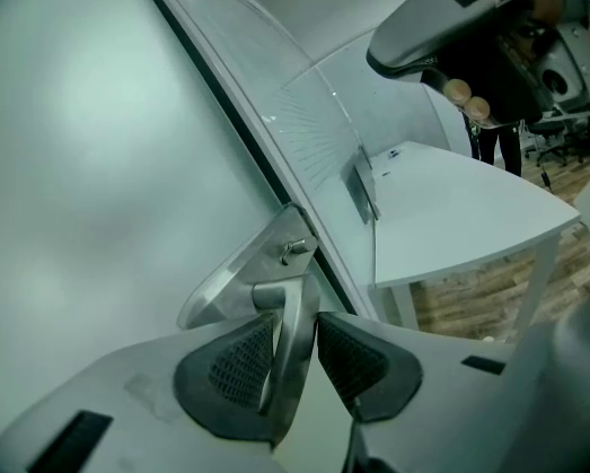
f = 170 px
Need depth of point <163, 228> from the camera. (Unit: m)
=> 0.112
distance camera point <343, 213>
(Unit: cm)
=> 47.6
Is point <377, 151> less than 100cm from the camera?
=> No
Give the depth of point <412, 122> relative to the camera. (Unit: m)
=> 1.763
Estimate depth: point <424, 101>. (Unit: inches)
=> 60.6
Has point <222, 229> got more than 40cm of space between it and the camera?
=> No
